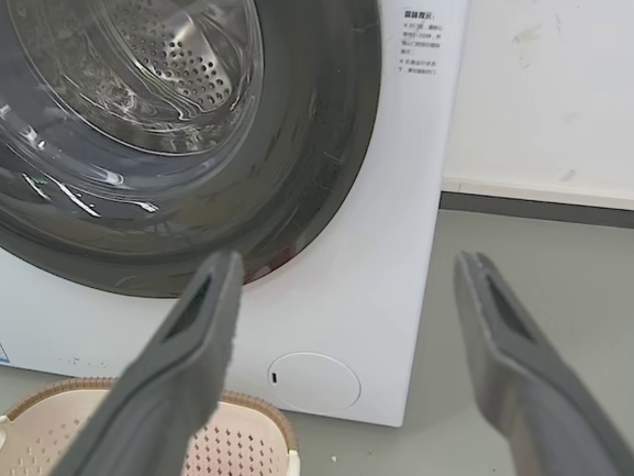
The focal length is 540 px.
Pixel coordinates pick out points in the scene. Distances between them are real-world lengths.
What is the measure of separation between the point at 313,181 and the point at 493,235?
71.6 centimetres

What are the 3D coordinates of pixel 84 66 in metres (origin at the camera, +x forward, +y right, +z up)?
(0.538, -0.227, 0.167)

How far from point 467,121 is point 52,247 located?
774 mm

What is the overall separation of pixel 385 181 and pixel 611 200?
30.98 inches

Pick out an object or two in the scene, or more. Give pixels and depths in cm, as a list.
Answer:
- door (330,22): 38.5 cm

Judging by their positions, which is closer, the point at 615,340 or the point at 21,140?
the point at 21,140

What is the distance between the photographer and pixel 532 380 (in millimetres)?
80

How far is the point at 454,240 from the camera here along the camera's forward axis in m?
1.06

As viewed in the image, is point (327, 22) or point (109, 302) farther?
point (109, 302)

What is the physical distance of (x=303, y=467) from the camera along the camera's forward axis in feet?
2.19

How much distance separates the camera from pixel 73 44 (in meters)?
0.53

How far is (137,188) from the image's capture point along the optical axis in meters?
0.56

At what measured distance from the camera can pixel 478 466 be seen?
667mm

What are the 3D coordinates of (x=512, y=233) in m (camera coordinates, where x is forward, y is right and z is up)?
(1.085, 0.393, 0.008)

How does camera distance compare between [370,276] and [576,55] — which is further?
[576,55]

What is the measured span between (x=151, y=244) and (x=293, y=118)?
204mm

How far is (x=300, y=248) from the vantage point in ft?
1.62

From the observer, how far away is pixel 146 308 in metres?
0.64
